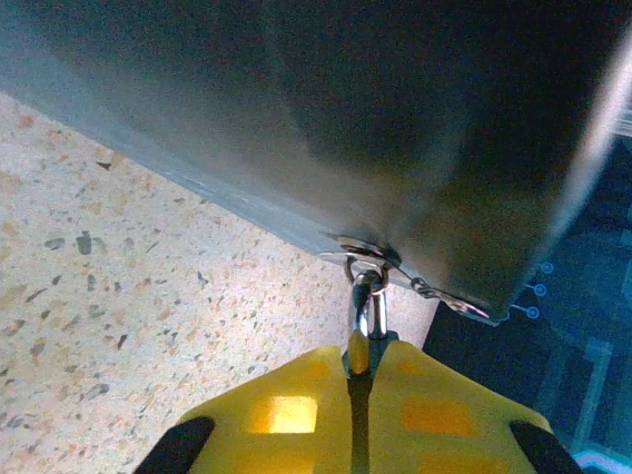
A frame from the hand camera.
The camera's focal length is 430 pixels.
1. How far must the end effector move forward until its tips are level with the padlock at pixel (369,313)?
approx. 0.9 cm
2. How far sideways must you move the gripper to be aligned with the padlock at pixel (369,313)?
right 0.2 cm
